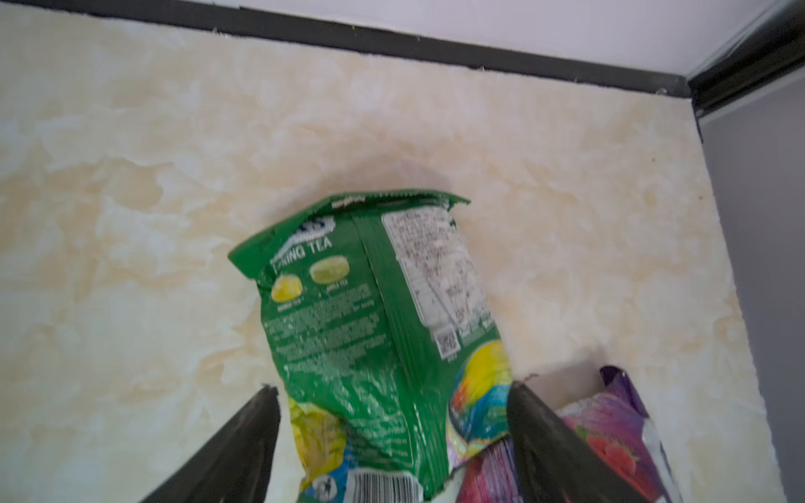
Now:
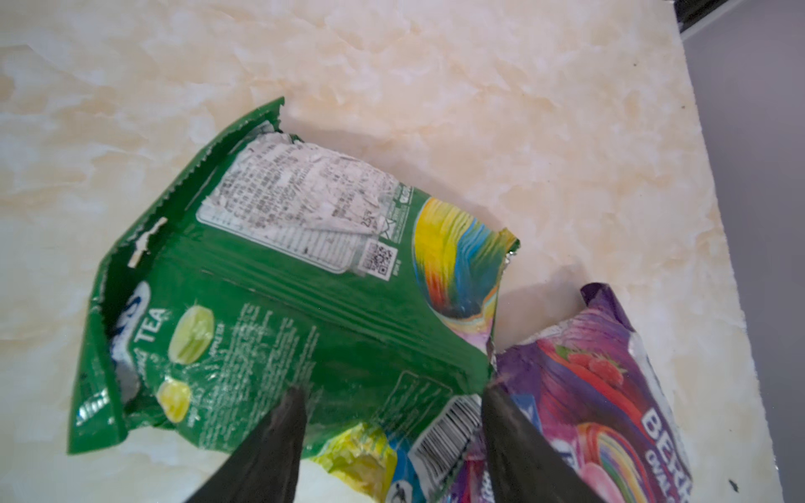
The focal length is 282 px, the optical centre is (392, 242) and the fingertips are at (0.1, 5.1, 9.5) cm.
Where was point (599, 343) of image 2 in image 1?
[615, 428]
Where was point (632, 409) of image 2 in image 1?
[643, 497]
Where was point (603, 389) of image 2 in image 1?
[617, 474]
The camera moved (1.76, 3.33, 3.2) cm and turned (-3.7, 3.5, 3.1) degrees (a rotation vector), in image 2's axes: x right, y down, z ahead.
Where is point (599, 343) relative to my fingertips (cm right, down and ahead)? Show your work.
Same point in image 1: (615, 428)
Lens distortion: small, but non-square pixels can throw off triangulation
Estimated depth ≈ 13.4 cm
Right of the camera ≈ 9.9 cm
Down from the camera ≈ 4.5 cm
From the fingertips = (right, down, depth) − fingertips = (9.9, 4.5, 13.4) − (0.1, 5.1, 9.5) = (9.8, -0.6, 3.9) cm
Between the fingers? no
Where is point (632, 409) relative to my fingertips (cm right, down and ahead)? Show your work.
Same point in image 1: (643, 497)
Lens distortion: small, but non-square pixels can throw off triangulation
Estimated depth ≈ 11.7 cm
Right of the camera ≈ 10.0 cm
Down from the camera ≈ 6.5 cm
From the fingertips = (right, down, depth) − fingertips = (10.0, 6.5, 11.7) − (0.1, 5.1, 9.5) = (9.9, 1.4, 2.2) cm
Between the fingers? no
